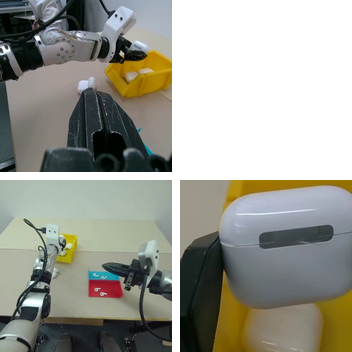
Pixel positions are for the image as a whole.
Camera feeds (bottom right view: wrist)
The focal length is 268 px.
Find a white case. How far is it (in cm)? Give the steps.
Position in the image: (290, 244)
Endpoints: (287, 190), (300, 303)
Apparent span = sqrt((300 - 287)**2 + (303 - 190)**2) = 114 px
Actual span ~ 4.0 cm
Depth = focal length * actual span / apparent span = 268 * 4.0 / 114 = 9.4 cm
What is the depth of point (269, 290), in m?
0.091
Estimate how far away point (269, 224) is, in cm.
8.6
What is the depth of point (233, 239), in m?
0.086
